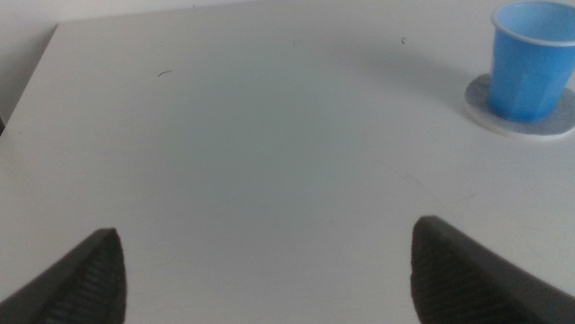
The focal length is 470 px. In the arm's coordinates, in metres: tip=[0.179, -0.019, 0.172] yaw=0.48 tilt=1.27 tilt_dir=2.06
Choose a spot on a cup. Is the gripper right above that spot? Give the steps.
Cup: at (543, 27)
Going straight down, the gripper lands: below the image
Error right in the image: about 0.221 m
Error up in the image: about 0.271 m
Image right, in the arm's axes = (cos(yaw), sin(yaw)) = (cos(0.48), sin(0.48)) = (0.887, 0.462)
Image up, in the arm's axes = (-sin(yaw), cos(yaw)) = (-0.462, 0.887)
Move = error right * image right + error up * image up = 0.221 * (0.887, 0.462) + 0.271 * (-0.462, 0.887) = (0.071, 0.342) m
New position = tip + move = (0.179, -0.019) + (0.071, 0.342) = (0.250, 0.323) m
Distance to move = sqrt(0.071^2 + 0.342^2) = 0.349 m
Lined up (within 0.02 m)? 0.349 >= 0.02, so no
